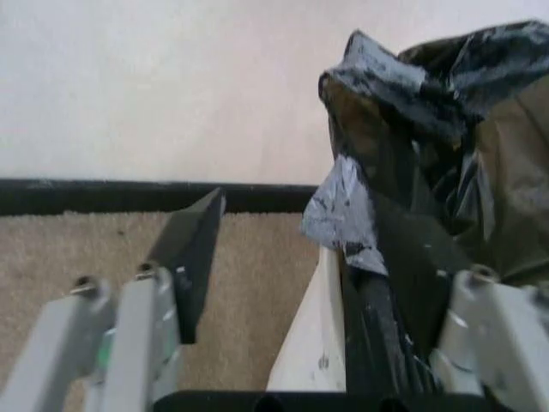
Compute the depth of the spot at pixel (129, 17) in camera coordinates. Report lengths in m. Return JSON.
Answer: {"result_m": 0.284}
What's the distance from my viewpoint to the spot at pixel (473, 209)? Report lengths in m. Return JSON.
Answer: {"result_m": 0.214}
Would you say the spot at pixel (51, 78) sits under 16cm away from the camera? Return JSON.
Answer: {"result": false}
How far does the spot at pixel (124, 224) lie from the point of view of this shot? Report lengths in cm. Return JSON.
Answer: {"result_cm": 44.1}
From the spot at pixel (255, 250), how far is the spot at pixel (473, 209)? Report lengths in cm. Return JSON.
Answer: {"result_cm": 32.9}
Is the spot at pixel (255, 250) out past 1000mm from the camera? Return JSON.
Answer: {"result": false}
